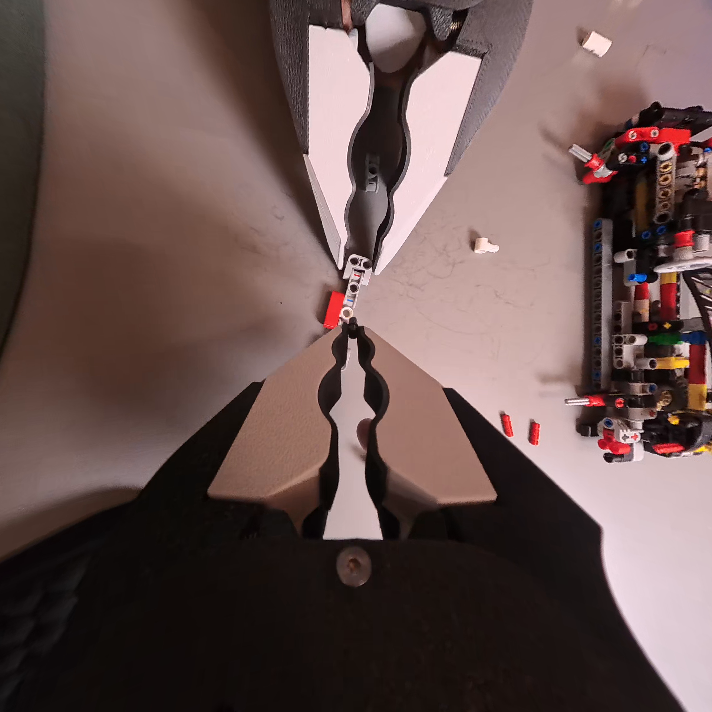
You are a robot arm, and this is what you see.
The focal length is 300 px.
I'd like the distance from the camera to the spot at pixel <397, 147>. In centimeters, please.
19.2 cm.

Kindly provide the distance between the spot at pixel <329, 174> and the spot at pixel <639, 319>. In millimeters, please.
232 mm.

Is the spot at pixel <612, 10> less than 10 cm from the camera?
No.

